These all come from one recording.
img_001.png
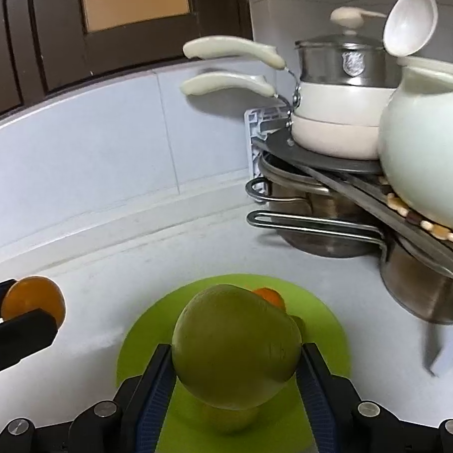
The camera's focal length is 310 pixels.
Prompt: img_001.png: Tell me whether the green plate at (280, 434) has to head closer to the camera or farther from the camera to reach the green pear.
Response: closer

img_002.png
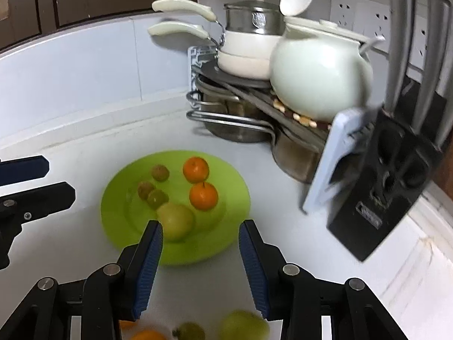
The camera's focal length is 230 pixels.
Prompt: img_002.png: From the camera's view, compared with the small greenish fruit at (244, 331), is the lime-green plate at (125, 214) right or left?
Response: left

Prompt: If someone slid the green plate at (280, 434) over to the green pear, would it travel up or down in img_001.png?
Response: up

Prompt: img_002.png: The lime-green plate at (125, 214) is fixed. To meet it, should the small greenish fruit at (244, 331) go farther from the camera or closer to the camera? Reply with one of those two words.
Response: farther

